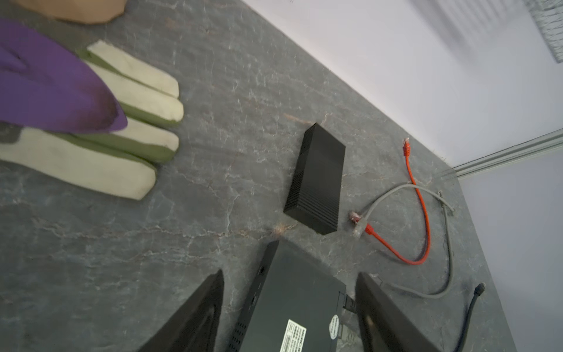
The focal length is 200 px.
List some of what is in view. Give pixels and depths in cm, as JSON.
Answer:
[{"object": "switch", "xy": [292, 305], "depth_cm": 18.7}]

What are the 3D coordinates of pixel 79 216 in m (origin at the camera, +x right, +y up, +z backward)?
(-0.155, -0.031, -0.149)

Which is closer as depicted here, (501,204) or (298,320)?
(298,320)

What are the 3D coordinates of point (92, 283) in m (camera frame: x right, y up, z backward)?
(-0.137, -0.073, -0.140)

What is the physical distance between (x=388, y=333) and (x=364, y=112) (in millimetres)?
462

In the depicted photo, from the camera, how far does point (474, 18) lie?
37.8 cm

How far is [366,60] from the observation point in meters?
0.452

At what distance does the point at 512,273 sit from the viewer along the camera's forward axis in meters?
0.546

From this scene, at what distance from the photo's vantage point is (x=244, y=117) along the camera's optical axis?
26.8 centimetres

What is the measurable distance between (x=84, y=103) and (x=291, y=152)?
21.9 centimetres

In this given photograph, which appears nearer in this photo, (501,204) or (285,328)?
(285,328)

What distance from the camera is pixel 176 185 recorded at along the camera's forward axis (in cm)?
19.2

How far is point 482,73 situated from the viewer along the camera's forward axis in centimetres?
45.8

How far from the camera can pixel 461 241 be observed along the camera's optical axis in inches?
20.33

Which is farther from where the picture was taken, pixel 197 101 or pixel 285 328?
pixel 197 101

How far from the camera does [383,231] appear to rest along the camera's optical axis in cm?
34.5

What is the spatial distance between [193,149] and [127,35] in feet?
0.463

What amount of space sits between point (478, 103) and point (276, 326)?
69.3cm
